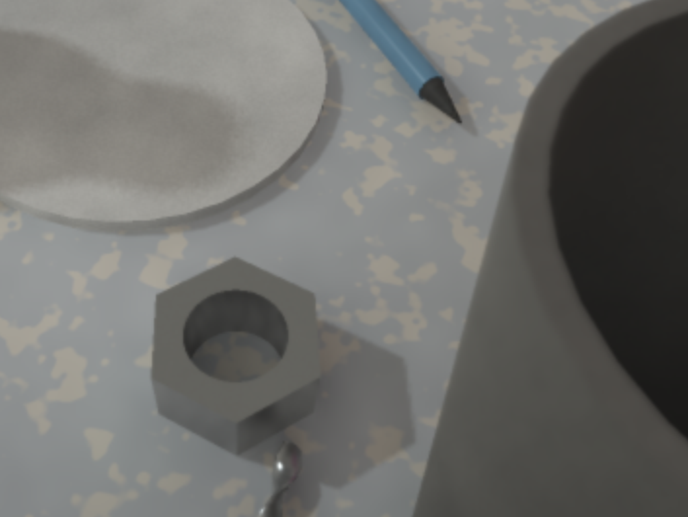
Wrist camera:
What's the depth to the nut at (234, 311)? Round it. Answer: The camera is 16 centimetres from the nut at (234, 311).
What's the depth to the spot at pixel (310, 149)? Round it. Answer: The camera is 20 centimetres from the spot at pixel (310, 149).
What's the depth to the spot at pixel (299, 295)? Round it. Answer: The camera is 16 centimetres from the spot at pixel (299, 295).
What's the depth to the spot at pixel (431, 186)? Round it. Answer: The camera is 20 centimetres from the spot at pixel (431, 186).
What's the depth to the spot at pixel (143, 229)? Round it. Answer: The camera is 18 centimetres from the spot at pixel (143, 229).
